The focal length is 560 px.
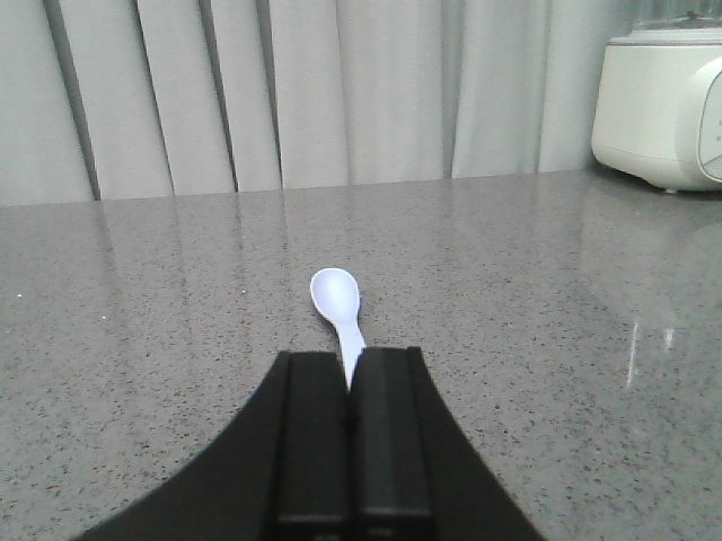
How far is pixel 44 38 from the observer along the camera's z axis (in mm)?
667

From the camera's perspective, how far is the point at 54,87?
0.686 meters

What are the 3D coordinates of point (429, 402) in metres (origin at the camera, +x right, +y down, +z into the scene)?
(0.013, 0.026, 0.091)

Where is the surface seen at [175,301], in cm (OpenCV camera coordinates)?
(-13.8, 4.4, 44.9)

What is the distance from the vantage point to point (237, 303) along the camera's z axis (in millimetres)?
440

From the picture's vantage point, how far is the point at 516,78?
744mm

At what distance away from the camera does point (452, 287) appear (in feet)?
1.480

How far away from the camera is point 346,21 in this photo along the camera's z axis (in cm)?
71.5

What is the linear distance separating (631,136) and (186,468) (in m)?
0.702

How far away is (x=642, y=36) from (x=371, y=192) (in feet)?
1.178

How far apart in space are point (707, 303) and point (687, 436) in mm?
166

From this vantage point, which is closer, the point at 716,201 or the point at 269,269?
the point at 269,269

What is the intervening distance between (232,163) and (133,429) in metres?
0.487

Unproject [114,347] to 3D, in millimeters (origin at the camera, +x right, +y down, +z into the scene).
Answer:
(-160, 70, 385)

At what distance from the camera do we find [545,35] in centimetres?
74.1

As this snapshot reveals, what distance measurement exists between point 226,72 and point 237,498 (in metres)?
0.683

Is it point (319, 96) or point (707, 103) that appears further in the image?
point (319, 96)

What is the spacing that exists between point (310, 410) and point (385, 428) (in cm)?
1.3

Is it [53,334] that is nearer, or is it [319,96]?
[53,334]

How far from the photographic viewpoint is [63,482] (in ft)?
0.888

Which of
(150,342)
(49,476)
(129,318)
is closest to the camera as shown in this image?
(49,476)

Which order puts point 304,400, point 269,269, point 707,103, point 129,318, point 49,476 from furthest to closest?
1. point 707,103
2. point 269,269
3. point 129,318
4. point 49,476
5. point 304,400

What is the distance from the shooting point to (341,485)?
0.244ft
